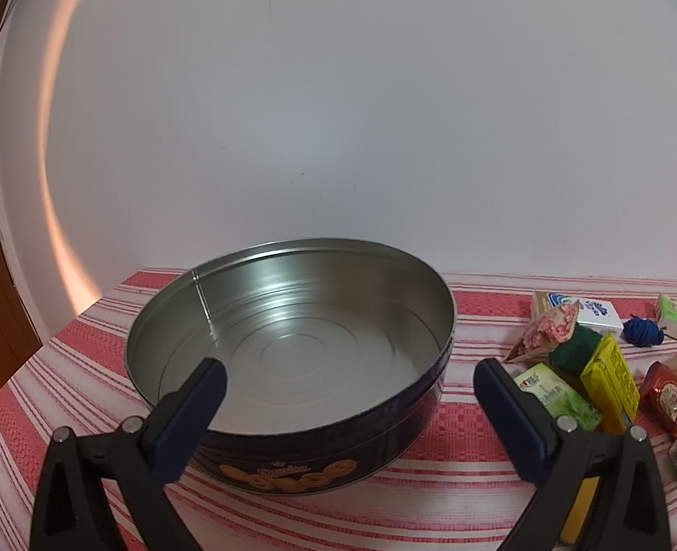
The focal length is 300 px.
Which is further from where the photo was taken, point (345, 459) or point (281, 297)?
point (281, 297)

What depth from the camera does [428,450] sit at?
16.8cm

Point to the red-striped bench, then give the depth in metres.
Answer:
[407, 503], 0.135 metres

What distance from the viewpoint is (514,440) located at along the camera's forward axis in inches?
2.64

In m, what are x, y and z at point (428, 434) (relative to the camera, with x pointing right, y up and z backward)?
(0.061, -0.111, -0.180)

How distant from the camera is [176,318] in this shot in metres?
0.261

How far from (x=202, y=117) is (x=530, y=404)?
54.0 cm

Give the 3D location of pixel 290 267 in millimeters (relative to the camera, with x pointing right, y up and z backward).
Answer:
(-58, 10, -355)

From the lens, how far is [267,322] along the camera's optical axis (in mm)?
316

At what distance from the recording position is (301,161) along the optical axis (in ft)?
1.330

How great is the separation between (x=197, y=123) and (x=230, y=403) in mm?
440

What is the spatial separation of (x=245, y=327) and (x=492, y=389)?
27.1 centimetres

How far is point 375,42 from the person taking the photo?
0.971 ft

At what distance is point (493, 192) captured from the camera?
0.342 metres

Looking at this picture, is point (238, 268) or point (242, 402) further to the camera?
point (238, 268)

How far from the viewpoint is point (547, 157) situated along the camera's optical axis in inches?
11.30

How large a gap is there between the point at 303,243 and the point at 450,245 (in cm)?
20.4

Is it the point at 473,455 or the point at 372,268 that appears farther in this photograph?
the point at 372,268
